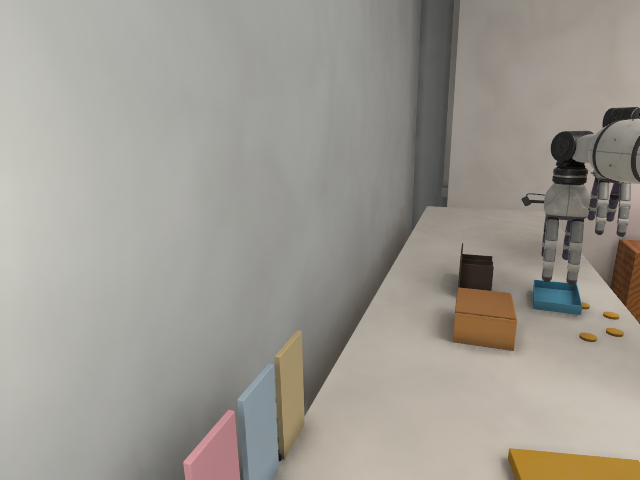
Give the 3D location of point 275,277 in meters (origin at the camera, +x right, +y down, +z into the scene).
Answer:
(-0.104, 0.088, 0.977)

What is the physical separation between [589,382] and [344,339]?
2.879 ft

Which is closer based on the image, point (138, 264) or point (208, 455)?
point (208, 455)

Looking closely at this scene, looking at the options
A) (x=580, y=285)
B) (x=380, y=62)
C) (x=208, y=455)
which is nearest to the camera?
(x=208, y=455)

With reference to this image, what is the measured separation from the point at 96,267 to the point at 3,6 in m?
0.27

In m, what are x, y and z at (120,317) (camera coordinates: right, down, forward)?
(-0.258, 0.100, 0.540)

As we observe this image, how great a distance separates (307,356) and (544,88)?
7.629 ft

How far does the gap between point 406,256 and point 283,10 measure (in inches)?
42.97

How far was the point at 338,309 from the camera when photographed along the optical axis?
150.2 centimetres

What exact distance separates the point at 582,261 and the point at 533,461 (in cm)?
123.8

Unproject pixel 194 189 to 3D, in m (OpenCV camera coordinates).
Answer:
(-0.200, -0.080, 0.666)

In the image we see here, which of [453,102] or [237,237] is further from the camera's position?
[453,102]

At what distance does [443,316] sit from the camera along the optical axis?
1188mm

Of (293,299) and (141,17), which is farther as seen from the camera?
(293,299)

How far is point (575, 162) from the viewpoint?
45.10 inches

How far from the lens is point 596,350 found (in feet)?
3.27

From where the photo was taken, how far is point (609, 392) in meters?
0.84

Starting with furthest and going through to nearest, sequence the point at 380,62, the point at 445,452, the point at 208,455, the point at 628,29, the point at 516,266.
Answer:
the point at 628,29 > the point at 380,62 > the point at 516,266 > the point at 445,452 > the point at 208,455

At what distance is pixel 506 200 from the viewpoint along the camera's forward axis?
9.180ft

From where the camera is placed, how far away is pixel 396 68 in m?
2.22

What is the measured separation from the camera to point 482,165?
2.79 m

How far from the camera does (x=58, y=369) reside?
46.1 centimetres

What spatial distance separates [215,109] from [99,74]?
23.6 centimetres
